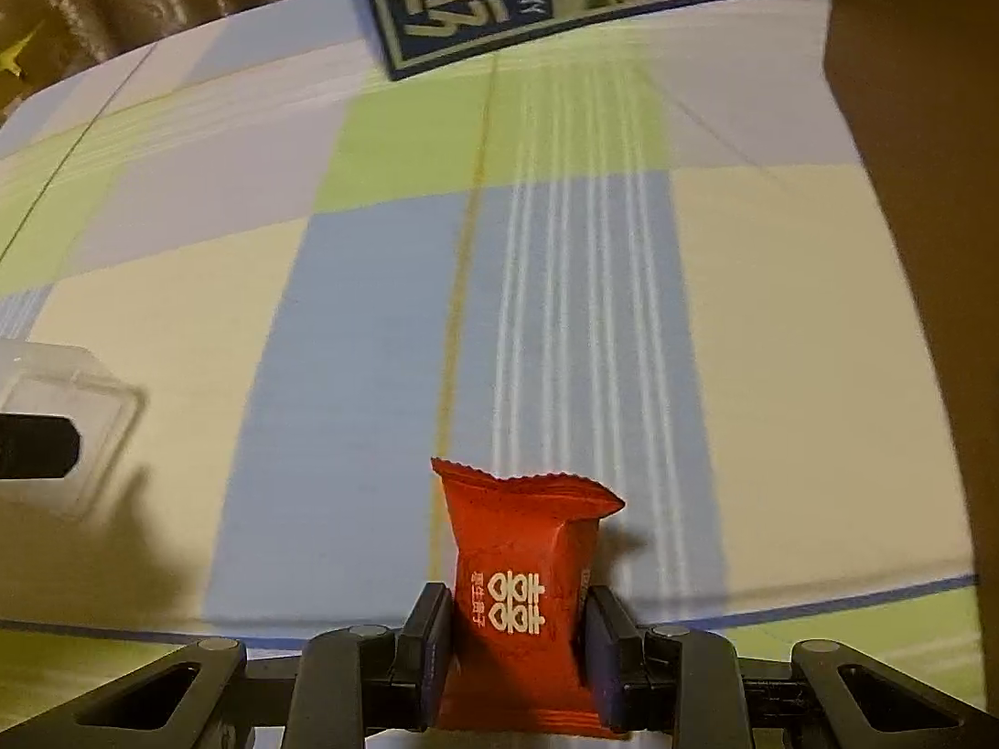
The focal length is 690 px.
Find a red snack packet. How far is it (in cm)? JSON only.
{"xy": [525, 533], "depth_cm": 13.6}
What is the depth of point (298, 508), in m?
0.197
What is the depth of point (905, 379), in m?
0.189
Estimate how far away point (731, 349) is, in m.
0.203
